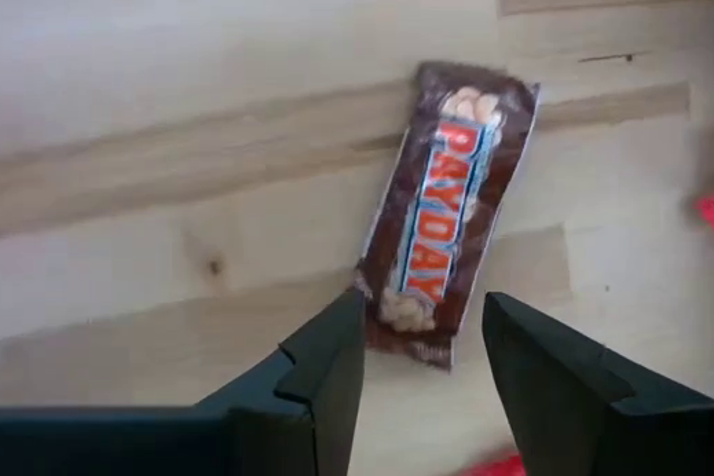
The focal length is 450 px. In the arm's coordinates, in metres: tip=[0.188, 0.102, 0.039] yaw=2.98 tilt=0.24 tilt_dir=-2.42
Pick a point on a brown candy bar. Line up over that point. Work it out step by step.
Brown candy bar: pixel (472, 120)
Going straight down, the gripper lands at: (415, 282)
Offset right in the image ≈ 0.017 m
Offset up in the image ≈ 0.048 m
Image right, in the arm's axes = (cos(yaw), sin(yaw)) = (cos(2.98), sin(2.98)) = (-0.987, 0.161)
Image up, in the arm's axes = (-sin(yaw), cos(yaw)) = (-0.161, -0.987)
Move = offset right × image right + offset up × image up = 0.017 × (-0.987, 0.161) + 0.048 × (-0.161, -0.987) = (-0.025, -0.045) m
Target = tip + move = (0.188, 0.102) + (-0.025, -0.045) = (0.163, 0.057) m
Distance to move = √((-0.025)² + (-0.045)²) = 0.051 m
Lined up to begin with (within 0.02 m)? 0.051 ≥ 0.02, so no
